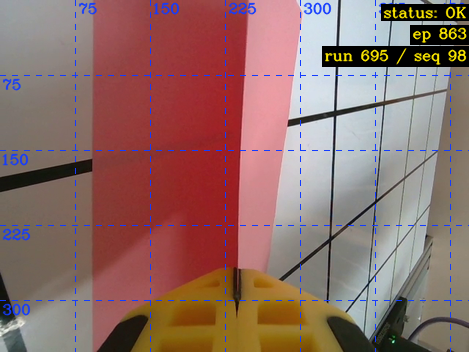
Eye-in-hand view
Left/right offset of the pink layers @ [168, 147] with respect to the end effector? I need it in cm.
2.6 to the left

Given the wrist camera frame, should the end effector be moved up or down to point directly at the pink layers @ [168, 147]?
up

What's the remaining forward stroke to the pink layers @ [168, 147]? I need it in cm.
3.6

